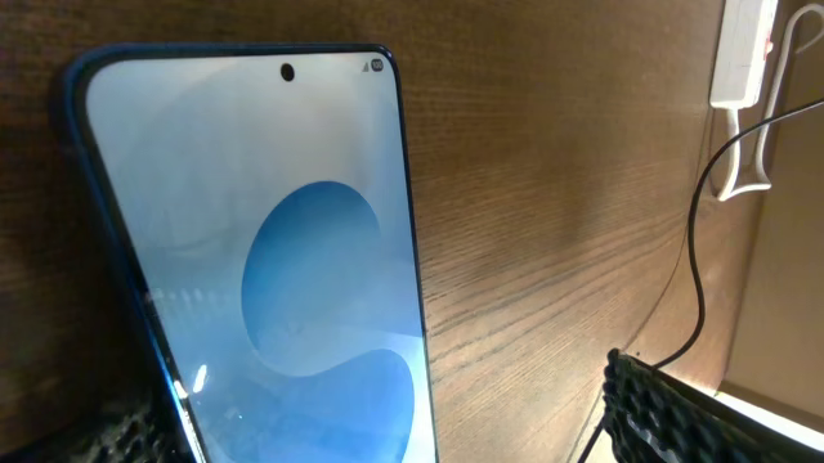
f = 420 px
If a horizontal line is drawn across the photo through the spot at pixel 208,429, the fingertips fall above it.
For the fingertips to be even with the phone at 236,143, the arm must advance 12 millimetres.
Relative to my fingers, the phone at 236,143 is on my left.
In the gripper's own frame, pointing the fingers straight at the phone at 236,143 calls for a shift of 34 millimetres to the left and 52 millimetres up.
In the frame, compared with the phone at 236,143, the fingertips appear lower.
